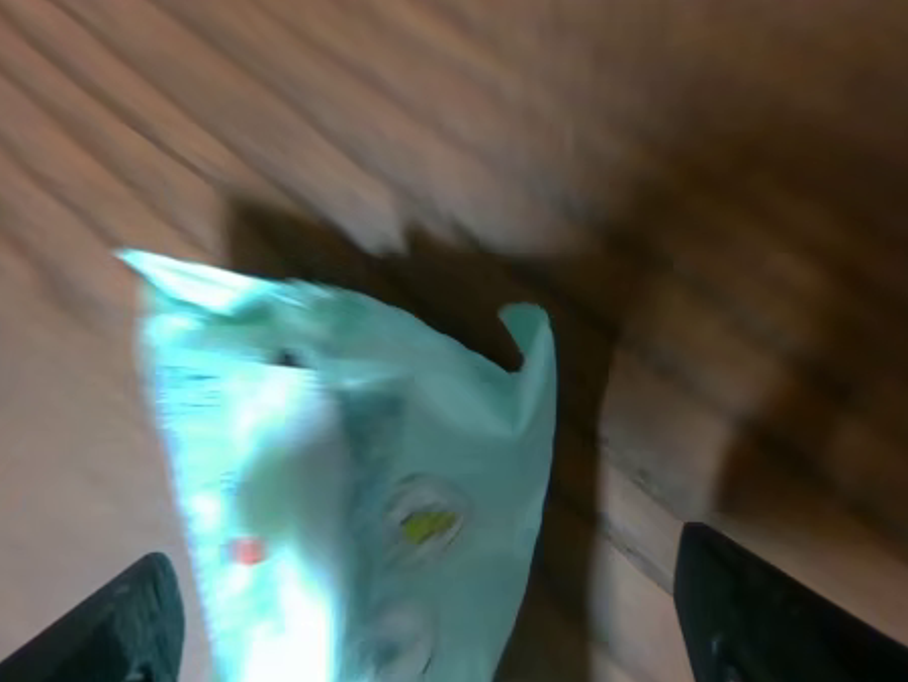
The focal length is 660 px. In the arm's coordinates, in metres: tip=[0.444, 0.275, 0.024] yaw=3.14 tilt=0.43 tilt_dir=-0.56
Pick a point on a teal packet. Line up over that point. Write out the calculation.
Teal packet: at (358, 440)
Going straight down, the gripper lands at: (407, 596)
Gap right in the picture ≈ -0.005 m
Gap up in the picture ≈ 0.025 m
Picture right, in the arm's axes = (cos(yaw), sin(yaw)) = (cos(3.14), sin(3.14)) = (-1.000, 0.002)
Picture up, in the arm's axes = (-sin(yaw), cos(yaw)) = (-0.002, -1.000)
Move = gap right × picture right + gap up × picture up = -0.005 × (-1.000, 0.002) + 0.025 × (-0.002, -1.000) = (0.005, -0.025) m
Goal = tip + move = (0.444, 0.275) + (0.005, -0.025) = (0.449, 0.250) m
Distance to move = √(0.005² + (-0.025)²) = 0.025 m
Lined up before the move (within 0.02 m)? 0.025 ≥ 0.02, so no
